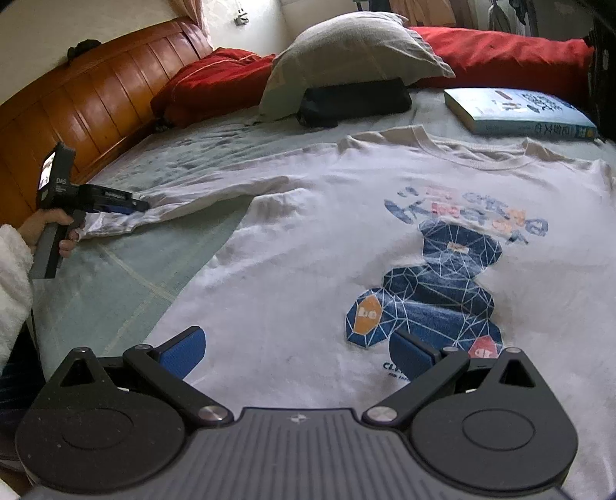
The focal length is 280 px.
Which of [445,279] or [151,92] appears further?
[151,92]

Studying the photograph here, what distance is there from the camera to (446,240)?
19.8 centimetres

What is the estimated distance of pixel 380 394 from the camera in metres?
0.139

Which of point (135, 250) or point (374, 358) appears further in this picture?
point (135, 250)

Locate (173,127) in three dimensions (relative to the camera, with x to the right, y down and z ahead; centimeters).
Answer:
(-49.5, -53.9, 97.0)

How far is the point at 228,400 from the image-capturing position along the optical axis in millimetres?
159

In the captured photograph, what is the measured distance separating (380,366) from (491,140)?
348 millimetres

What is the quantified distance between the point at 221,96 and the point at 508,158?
810mm

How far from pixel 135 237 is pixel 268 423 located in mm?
387

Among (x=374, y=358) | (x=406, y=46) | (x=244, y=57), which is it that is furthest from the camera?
(x=244, y=57)

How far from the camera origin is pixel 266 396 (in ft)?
0.510

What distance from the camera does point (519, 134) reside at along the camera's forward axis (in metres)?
0.294

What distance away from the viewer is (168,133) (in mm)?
915

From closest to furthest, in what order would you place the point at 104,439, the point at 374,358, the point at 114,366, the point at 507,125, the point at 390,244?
1. the point at 104,439
2. the point at 114,366
3. the point at 374,358
4. the point at 390,244
5. the point at 507,125

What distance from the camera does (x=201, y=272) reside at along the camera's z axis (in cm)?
25.4

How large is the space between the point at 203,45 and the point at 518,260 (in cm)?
175.0

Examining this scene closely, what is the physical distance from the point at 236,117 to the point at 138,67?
2.682 ft

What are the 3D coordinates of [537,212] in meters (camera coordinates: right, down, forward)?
(0.210, -0.045, 0.182)

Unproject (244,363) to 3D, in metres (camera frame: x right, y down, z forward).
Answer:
(-0.035, 0.065, 0.176)

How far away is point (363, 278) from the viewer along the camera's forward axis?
197mm

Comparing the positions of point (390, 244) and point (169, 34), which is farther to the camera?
point (169, 34)

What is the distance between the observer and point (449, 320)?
15.6cm

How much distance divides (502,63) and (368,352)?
690 millimetres
